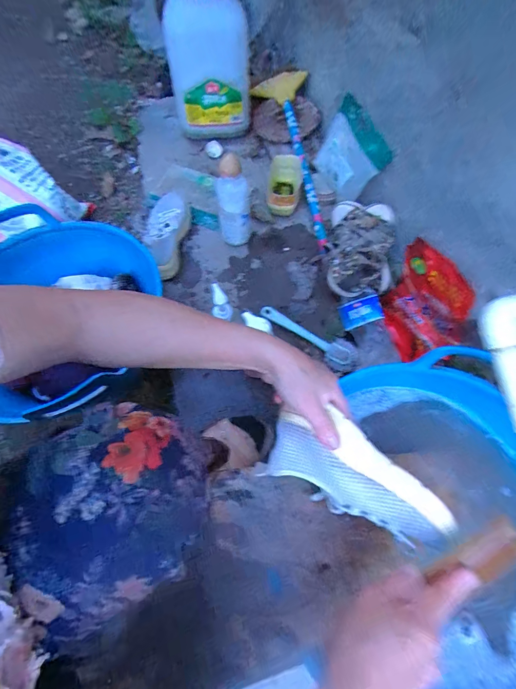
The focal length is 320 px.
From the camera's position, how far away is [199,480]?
21.1 cm

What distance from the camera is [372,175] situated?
0.71m

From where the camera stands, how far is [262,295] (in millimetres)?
695

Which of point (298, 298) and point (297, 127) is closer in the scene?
point (298, 298)

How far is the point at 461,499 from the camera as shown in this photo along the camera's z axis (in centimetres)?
43.4

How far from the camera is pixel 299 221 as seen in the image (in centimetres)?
81.4

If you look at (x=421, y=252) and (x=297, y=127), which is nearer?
(x=421, y=252)

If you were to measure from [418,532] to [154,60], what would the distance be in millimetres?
1646

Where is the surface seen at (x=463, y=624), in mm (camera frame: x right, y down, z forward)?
(236, 321, 367)

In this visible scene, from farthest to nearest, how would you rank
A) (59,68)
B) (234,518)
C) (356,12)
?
(59,68) > (356,12) > (234,518)

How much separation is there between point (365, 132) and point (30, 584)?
885 mm

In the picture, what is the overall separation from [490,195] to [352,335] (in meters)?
0.30

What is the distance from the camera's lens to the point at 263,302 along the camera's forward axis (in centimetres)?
68.7

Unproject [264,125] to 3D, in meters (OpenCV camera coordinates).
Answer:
(0.020, -0.623, 0.909)

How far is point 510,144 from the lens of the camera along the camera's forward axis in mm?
450

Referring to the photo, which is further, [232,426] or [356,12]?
[356,12]

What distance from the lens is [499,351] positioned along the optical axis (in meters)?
0.30

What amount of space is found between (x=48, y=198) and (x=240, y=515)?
818mm

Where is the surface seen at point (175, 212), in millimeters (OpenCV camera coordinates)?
(-188, -298, 725)

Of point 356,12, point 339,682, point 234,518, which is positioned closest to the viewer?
point 339,682

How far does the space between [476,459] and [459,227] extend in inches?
14.60

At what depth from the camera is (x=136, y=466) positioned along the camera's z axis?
18.1cm

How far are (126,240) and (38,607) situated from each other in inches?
23.57
